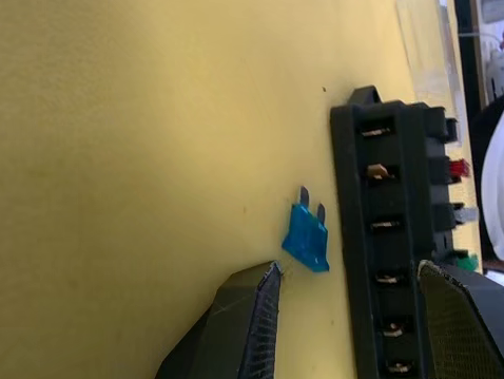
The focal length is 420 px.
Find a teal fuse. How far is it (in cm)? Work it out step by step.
Position in the image: (305, 237)
Edge pixels: (301, 186), (306, 266)
Span in the image = sqrt((306 - 301)**2 + (266 - 186)**2) = 80 px
True span ~ 2.3 cm
Depth = focal length * true span / span in the image = 420 * 2.3 / 80 = 12.1 cm
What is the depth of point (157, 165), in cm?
7.6
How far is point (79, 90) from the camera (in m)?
0.064
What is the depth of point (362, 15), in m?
0.175
